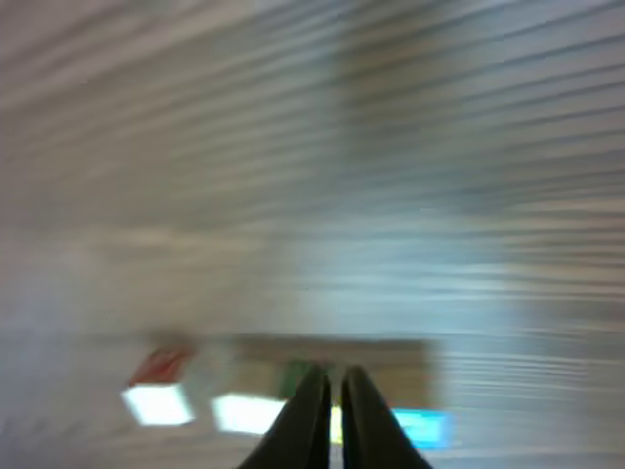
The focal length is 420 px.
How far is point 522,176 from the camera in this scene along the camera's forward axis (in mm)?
171

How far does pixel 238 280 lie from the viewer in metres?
0.230

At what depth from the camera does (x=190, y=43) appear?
17.4cm

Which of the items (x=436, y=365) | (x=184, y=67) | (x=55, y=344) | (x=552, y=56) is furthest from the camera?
(x=55, y=344)

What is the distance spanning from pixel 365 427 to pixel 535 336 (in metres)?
0.180

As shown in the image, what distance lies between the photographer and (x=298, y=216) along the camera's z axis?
8.00 inches

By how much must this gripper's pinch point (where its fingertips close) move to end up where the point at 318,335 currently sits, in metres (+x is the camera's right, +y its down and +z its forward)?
(-0.001, 0.022, 0.143)

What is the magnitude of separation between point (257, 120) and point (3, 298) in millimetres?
219

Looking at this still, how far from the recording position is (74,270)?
25.3 cm

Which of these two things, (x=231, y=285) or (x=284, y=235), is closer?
(x=284, y=235)

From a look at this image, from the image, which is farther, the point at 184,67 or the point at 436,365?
the point at 436,365

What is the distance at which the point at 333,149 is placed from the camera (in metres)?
0.183

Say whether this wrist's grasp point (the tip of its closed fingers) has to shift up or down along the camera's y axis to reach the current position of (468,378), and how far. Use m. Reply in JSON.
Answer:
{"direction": "down", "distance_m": 0.046}

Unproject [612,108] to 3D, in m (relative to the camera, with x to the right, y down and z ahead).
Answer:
(0.113, -0.047, 0.152)

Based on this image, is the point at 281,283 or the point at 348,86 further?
the point at 281,283

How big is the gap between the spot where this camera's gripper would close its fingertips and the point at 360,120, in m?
0.115

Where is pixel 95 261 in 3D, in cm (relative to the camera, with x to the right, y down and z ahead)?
(-12.3, 1.5, 24.6)

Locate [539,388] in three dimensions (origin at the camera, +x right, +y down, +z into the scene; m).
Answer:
(0.125, 0.085, 0.224)

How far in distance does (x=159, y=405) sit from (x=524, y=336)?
205mm

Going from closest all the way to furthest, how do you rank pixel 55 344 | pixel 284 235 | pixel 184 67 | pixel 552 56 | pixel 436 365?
pixel 552 56 → pixel 184 67 → pixel 284 235 → pixel 436 365 → pixel 55 344

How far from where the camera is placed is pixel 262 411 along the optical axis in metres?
0.233

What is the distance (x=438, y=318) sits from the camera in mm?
215

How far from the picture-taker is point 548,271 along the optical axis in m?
0.189

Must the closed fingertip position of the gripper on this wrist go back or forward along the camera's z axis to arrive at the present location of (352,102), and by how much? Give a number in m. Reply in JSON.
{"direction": "forward", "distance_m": 0.076}

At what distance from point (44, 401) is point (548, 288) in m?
0.358

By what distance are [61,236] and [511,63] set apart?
240mm

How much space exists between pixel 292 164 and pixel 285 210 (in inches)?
0.93
